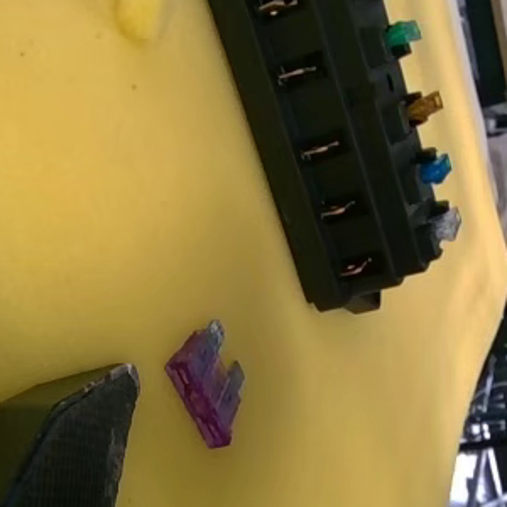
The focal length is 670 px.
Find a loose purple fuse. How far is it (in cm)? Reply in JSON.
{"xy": [208, 386], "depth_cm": 11.8}
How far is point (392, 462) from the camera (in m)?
0.206
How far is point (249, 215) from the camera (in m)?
0.158
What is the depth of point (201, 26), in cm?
15.1
